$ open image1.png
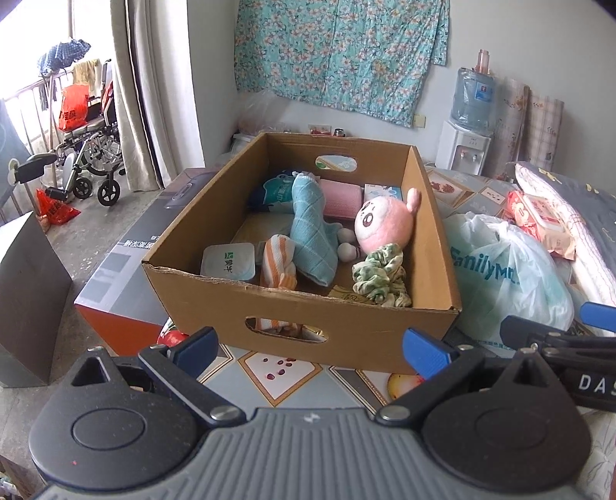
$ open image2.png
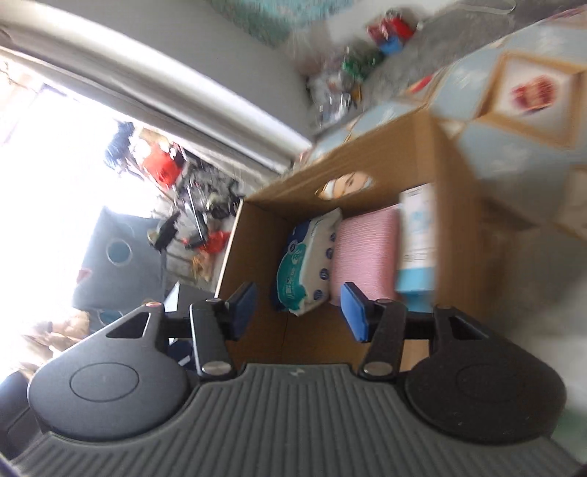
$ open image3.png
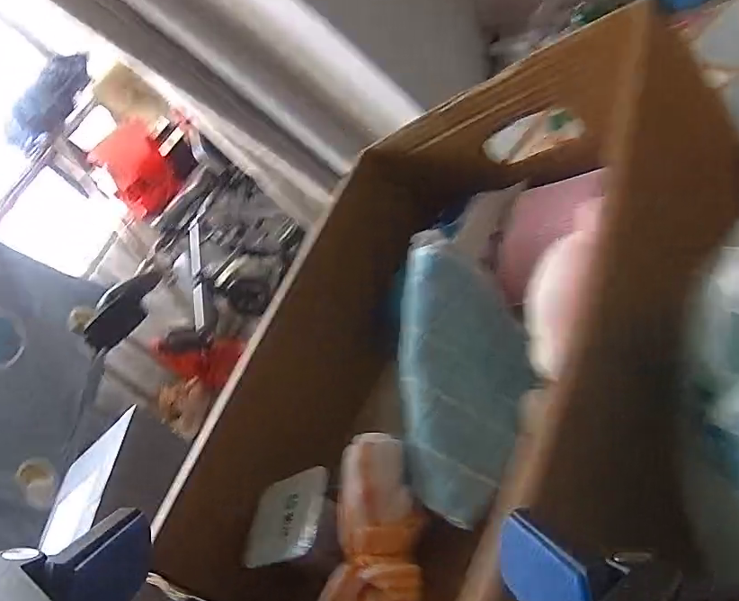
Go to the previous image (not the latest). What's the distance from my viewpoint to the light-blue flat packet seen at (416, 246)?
23.6 cm
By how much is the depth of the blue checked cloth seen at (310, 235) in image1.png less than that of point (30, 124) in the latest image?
170.1 cm
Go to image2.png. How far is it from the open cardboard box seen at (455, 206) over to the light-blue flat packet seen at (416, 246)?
7.3 cm
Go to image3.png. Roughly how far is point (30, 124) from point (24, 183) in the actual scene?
32.0 cm
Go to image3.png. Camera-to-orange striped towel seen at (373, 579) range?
35.1 cm
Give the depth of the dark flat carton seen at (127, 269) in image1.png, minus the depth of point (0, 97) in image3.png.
-198.0 cm
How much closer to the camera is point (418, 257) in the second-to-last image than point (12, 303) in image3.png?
198.2 cm
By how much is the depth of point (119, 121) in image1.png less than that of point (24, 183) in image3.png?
109.5 cm
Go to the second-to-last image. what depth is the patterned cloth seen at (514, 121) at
21.6 cm
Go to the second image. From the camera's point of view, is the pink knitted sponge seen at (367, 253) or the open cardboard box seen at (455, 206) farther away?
The pink knitted sponge
